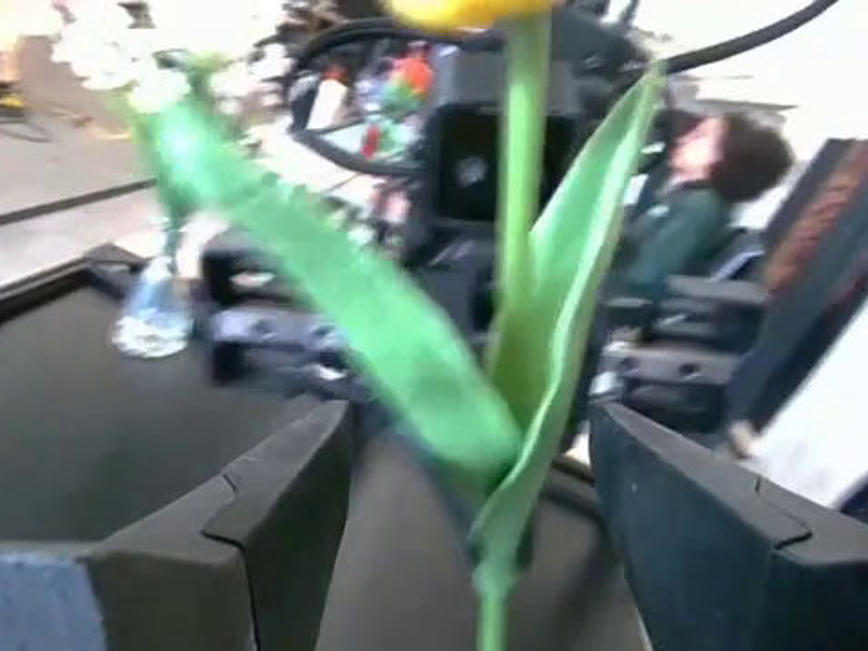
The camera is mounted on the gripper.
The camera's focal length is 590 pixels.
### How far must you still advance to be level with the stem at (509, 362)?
I'd say 1.4 cm.

